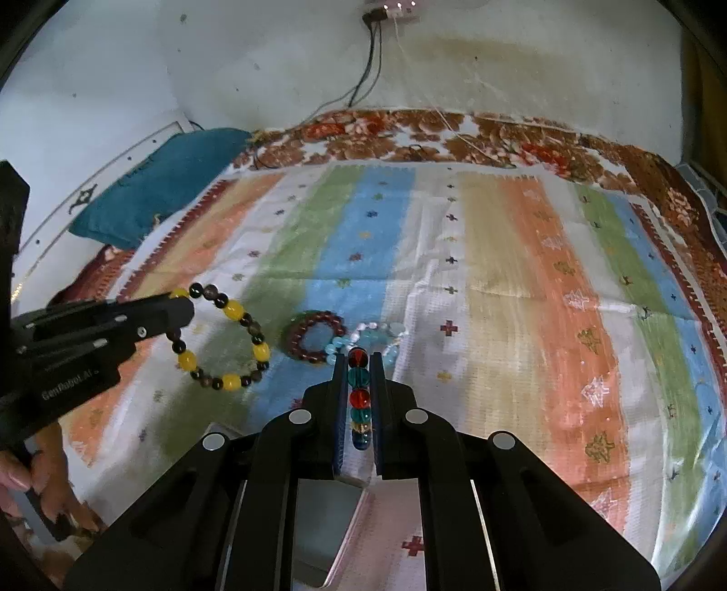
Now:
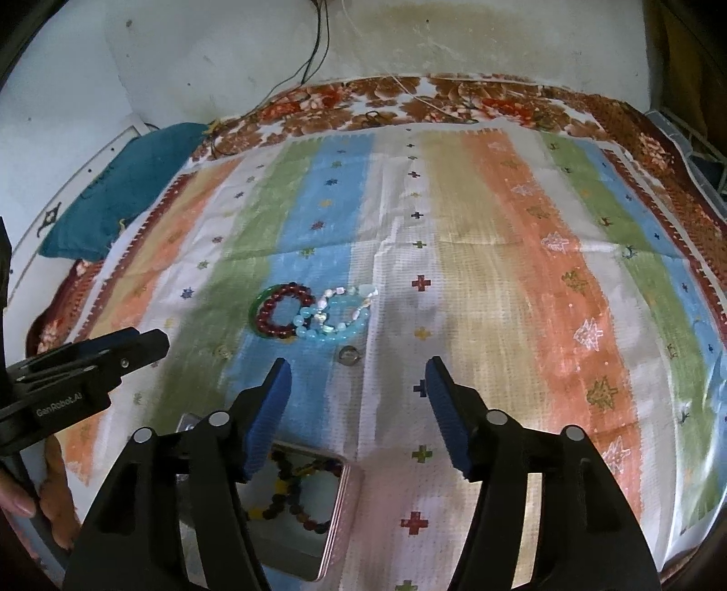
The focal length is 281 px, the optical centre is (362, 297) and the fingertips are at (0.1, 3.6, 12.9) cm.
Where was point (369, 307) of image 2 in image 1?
[398, 346]
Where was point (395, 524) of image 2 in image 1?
[397, 546]
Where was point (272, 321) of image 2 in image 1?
[304, 345]
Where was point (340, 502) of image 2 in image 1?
[355, 521]
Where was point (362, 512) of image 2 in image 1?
[368, 532]
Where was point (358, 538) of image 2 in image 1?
[361, 555]
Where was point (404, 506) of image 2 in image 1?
[408, 530]
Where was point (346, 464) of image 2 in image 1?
[365, 487]
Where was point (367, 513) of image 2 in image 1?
[372, 534]
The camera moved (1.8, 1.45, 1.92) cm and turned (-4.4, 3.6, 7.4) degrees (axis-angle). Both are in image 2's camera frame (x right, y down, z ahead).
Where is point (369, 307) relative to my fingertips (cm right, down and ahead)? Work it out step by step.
Match in image 1: (398, 346)
Lens distortion: too large to triangulate
Depth ≈ 29.0 cm
Right of the camera = (x − centre x) × depth ÷ focal length = (369 − 362) × 29.0 ÷ 281 = 0.7 cm
Down from the camera = (y − centre y) × depth ÷ focal length = (307 − 297) × 29.0 ÷ 281 = 1.0 cm
Offset = (right, down, depth) − fingertips = (0.7, 1.0, 29.0) − (0.1, 3.6, 12.9) = (0.6, -2.6, 16.1) cm
Between the fingers? no
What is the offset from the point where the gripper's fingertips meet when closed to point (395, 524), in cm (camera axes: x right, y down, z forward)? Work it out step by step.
Match in image 1: (397, 546)
Lens distortion: too large to triangulate
Depth ≈ 15.7 cm
Right of the camera ≈ 2.5 cm
Down from the camera ≈ 16.9 cm
Offset = (right, down, depth) − fingertips = (2.5, 16.9, 15.7) − (0.1, 3.6, 12.9) = (2.4, 13.3, 2.8) cm
Between the fingers? no
